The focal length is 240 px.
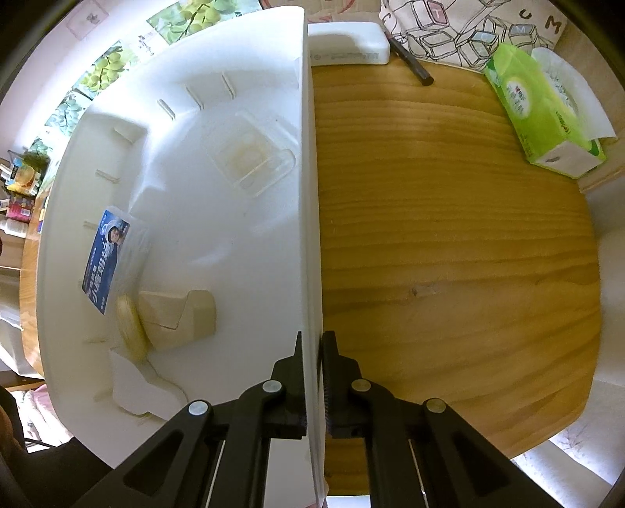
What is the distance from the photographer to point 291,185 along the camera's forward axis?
0.148 m

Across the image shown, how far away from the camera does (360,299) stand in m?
0.154

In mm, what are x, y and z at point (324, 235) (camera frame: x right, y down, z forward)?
(6, -26, 161)

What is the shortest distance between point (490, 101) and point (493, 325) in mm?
232

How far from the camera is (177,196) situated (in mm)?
152

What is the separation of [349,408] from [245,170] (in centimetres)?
15.2

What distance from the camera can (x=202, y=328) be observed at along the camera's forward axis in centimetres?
13.4

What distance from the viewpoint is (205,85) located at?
0.439 ft

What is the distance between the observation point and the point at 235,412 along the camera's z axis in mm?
60

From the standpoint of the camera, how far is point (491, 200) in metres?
0.150

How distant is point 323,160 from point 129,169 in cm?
18.3

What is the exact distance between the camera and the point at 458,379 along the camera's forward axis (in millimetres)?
136

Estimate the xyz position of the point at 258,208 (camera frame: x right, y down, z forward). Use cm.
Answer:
(-3.7, -4.1, 14.7)

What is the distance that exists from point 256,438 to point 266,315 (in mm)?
90

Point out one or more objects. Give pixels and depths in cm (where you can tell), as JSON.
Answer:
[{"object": "black pen", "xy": [410, 58]}, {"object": "white block", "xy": [347, 42]}, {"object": "green tissue pack", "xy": [538, 109]}, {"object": "clear plastic case", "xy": [250, 156]}, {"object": "beige carton", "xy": [180, 317], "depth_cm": 13.3}]
